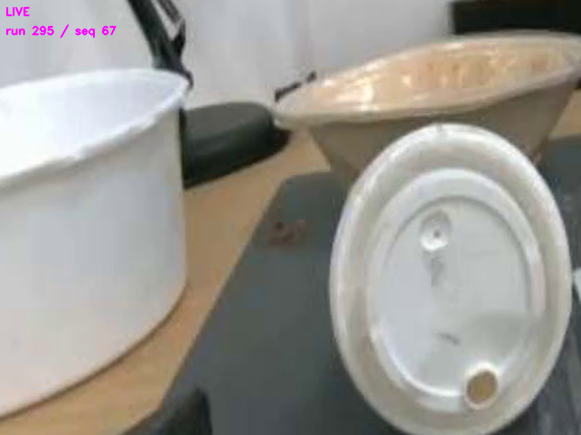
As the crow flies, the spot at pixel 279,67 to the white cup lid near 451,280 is sixty centimetres.
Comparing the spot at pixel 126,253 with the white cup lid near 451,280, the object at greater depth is the spot at pixel 126,253.
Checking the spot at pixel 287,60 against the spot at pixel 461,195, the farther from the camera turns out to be the spot at pixel 287,60.
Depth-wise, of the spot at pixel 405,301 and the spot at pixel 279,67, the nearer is the spot at pixel 405,301.
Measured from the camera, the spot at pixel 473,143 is twenty-four centimetres away.
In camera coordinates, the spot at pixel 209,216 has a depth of fifty-six centimetres.
